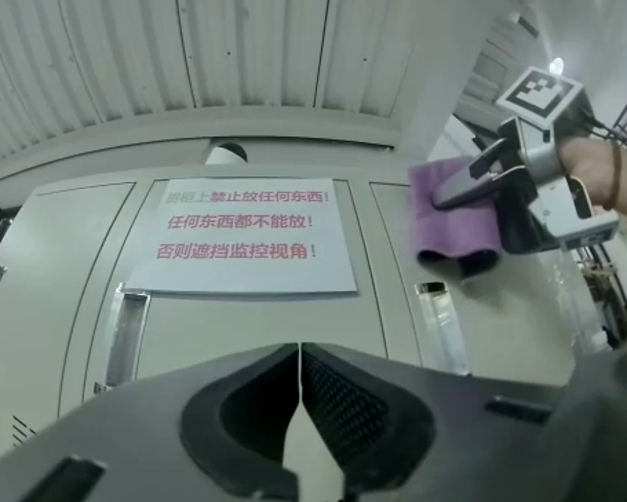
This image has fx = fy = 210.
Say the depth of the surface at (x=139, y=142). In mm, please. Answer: 890
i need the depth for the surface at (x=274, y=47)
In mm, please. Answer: 779
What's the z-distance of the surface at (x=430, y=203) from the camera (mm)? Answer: 232
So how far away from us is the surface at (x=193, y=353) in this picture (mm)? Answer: 140
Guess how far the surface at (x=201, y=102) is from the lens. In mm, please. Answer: 960
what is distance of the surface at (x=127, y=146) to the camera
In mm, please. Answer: 873
